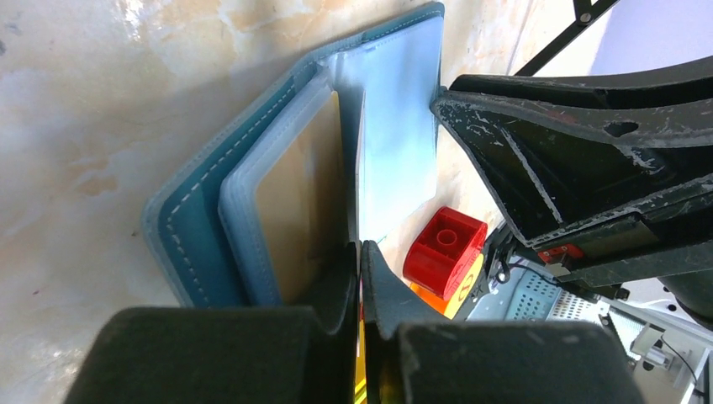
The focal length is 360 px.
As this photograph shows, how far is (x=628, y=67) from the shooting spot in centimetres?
60.6

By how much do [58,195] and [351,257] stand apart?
79 millimetres

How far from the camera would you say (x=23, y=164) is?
6.8 cm

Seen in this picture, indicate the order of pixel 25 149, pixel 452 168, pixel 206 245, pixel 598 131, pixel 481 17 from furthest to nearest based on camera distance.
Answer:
1. pixel 452 168
2. pixel 481 17
3. pixel 598 131
4. pixel 206 245
5. pixel 25 149

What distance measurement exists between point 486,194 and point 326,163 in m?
0.262

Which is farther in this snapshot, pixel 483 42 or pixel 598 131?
pixel 483 42

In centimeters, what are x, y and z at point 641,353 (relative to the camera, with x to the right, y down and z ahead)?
(71.4, 38.7, 91.7)

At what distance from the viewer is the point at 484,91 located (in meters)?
0.167

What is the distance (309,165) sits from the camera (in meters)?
0.111

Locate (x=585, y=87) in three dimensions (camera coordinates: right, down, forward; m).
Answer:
(0.089, -0.046, 0.143)

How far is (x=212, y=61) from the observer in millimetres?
90

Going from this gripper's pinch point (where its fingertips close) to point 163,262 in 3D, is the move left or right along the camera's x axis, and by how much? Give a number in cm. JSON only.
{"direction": "left", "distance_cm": 5.4}

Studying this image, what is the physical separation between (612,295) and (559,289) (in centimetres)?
42.4

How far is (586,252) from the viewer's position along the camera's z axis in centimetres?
14.9

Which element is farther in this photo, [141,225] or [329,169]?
[329,169]

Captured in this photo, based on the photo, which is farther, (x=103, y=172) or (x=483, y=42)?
(x=483, y=42)

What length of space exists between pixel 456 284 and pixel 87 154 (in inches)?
8.84

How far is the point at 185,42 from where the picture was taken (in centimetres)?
8.3

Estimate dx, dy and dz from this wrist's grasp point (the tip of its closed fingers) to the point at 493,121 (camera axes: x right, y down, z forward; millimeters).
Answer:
(56, -54, 8)

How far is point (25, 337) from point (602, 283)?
7.25 inches

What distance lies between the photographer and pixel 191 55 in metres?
0.086

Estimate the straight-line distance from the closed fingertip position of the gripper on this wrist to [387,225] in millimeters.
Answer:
41

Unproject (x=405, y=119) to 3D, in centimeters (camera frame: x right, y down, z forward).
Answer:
(1.9, -3.7, 16.3)

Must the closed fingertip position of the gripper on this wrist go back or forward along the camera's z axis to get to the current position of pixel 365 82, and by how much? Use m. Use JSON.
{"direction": "back", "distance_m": 0.018}

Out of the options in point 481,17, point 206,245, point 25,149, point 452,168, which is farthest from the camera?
point 452,168

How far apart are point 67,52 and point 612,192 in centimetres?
16.6

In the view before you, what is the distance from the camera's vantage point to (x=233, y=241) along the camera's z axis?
3.60 inches
